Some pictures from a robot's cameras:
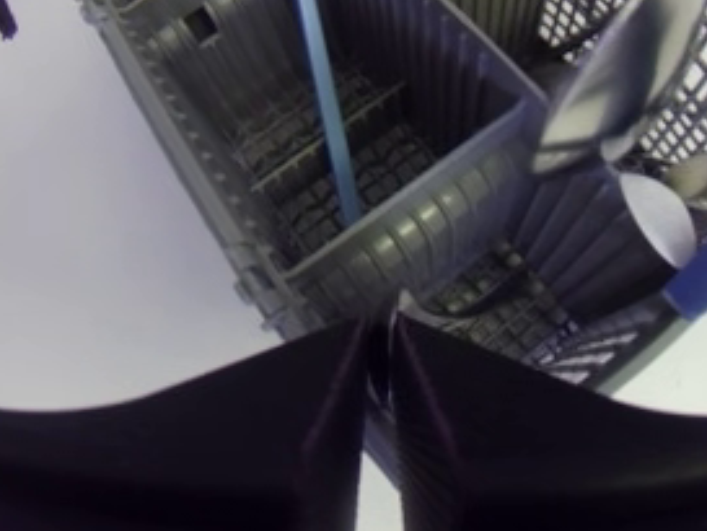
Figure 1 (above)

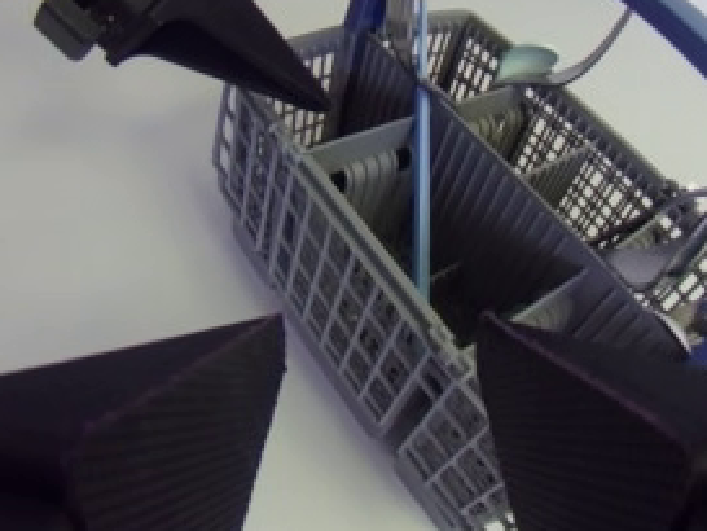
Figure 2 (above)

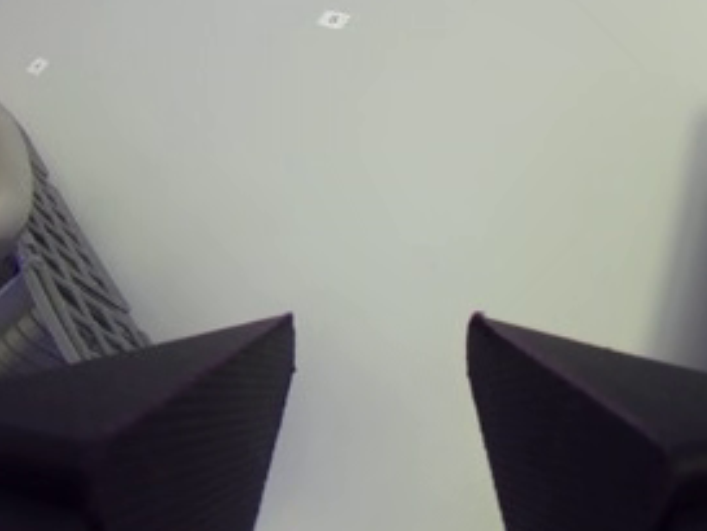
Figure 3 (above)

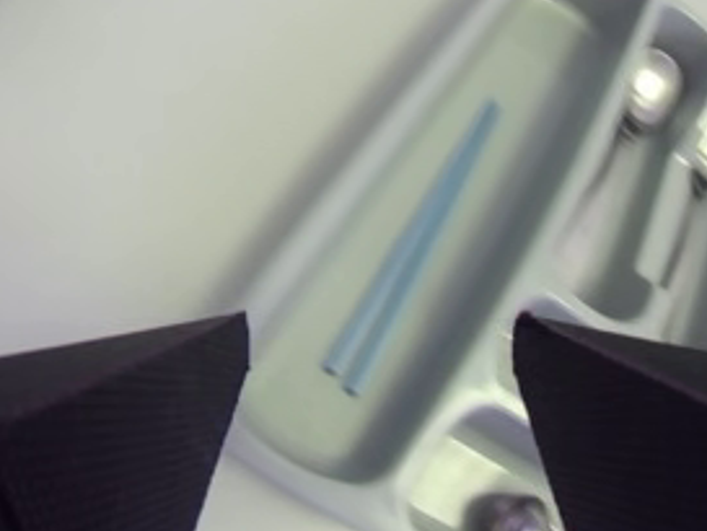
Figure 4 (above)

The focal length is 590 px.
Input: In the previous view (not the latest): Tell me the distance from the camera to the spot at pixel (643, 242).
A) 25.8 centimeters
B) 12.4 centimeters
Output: A) 25.8 centimeters
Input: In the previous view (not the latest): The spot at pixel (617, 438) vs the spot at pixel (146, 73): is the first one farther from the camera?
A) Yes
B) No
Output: B) No
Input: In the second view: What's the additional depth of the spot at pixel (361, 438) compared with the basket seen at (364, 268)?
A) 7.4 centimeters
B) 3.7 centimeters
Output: A) 7.4 centimeters
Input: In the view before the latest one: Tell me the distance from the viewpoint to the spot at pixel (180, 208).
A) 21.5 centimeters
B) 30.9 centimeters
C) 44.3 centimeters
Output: B) 30.9 centimeters
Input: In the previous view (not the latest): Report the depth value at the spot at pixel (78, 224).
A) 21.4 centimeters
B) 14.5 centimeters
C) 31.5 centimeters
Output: C) 31.5 centimeters
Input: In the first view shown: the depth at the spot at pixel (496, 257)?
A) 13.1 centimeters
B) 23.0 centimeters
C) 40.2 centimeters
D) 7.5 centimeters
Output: B) 23.0 centimeters
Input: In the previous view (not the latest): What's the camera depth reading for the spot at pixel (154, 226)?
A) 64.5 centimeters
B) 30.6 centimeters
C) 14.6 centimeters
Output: B) 30.6 centimeters
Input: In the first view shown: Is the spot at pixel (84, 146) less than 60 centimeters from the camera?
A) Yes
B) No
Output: A) Yes
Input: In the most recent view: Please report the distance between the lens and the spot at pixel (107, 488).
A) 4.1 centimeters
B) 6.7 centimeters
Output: B) 6.7 centimeters
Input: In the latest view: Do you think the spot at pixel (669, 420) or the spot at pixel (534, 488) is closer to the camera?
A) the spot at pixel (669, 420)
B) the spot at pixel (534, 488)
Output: A) the spot at pixel (669, 420)
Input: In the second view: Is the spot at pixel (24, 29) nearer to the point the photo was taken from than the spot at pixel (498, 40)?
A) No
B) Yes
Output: A) No
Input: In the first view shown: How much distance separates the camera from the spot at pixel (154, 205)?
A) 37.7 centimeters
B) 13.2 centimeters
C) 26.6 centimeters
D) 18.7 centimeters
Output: C) 26.6 centimeters
